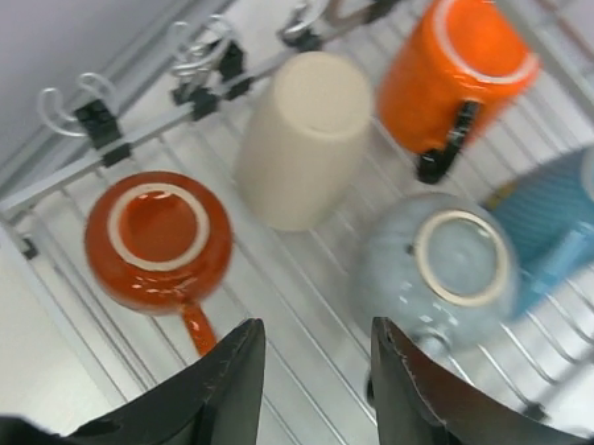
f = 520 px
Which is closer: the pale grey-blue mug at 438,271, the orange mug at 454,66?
pale grey-blue mug

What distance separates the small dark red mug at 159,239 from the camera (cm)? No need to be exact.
27

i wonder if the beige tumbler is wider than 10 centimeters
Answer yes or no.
No

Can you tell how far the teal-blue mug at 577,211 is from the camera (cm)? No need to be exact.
29

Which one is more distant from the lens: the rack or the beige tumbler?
rack

